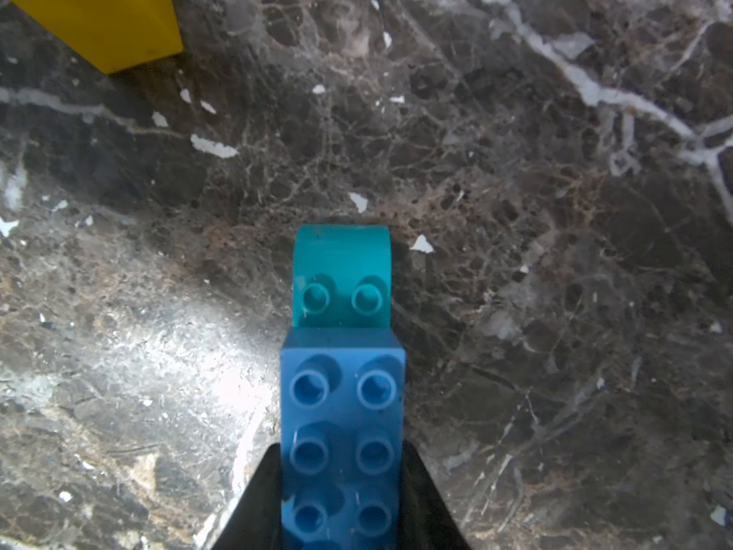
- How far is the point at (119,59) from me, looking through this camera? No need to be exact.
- Depth: 0.10 meters.
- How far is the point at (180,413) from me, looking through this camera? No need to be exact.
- Depth: 0.12 meters.
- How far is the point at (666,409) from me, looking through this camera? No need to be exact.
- Depth: 0.13 meters.
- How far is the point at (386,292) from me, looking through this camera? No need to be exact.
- Depth: 0.10 meters.
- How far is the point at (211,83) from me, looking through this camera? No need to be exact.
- Depth: 0.11 meters.
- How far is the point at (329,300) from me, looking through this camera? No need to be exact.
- Depth: 0.09 meters.
